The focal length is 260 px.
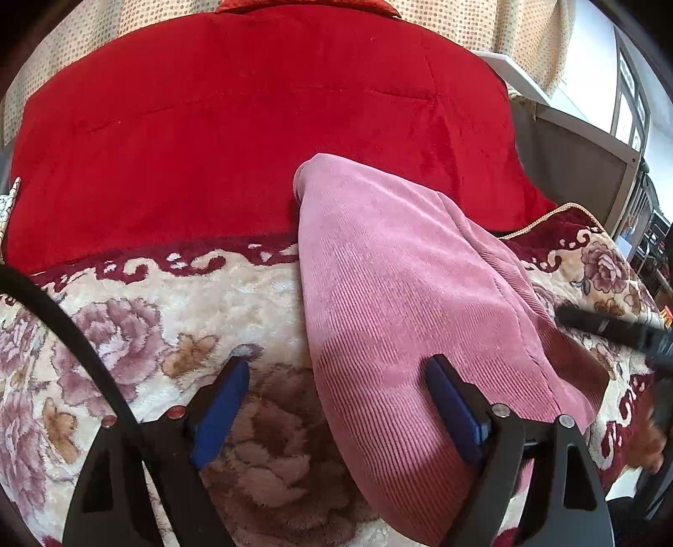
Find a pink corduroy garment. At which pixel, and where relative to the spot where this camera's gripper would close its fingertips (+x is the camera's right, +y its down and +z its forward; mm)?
(400,285), offset (34, -36, 0)

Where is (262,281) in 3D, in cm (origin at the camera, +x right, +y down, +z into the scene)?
(-6.1, -0.6, 21.0)

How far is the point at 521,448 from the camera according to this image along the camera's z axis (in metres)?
0.05

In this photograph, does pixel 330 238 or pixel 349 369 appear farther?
pixel 330 238

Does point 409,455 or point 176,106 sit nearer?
point 409,455

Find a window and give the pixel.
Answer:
[631, 104]

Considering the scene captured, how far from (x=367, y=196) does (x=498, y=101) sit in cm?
53.2

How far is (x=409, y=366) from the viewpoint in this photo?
0.10 m

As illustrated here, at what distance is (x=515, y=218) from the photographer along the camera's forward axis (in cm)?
39.9

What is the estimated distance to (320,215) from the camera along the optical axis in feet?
0.55

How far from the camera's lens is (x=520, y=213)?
406 millimetres

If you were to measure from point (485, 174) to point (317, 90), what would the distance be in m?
0.32

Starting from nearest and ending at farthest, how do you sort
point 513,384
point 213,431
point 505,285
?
point 213,431
point 513,384
point 505,285

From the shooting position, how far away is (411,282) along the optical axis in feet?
0.43

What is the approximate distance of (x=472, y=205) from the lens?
35.9cm

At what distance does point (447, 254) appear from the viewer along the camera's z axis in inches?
6.02

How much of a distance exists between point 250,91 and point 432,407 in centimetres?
47.8

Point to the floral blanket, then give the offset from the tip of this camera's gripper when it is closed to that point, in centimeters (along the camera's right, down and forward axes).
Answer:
(160, 320), offset (-14.2, -0.9, 4.2)

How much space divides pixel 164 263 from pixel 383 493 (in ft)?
0.86

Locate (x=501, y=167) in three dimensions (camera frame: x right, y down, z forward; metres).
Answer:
(0.321, -0.236, 0.380)

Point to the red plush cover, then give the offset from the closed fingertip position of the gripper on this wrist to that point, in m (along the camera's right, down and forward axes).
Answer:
(253, 126), offset (-0.130, -0.293, 0.202)
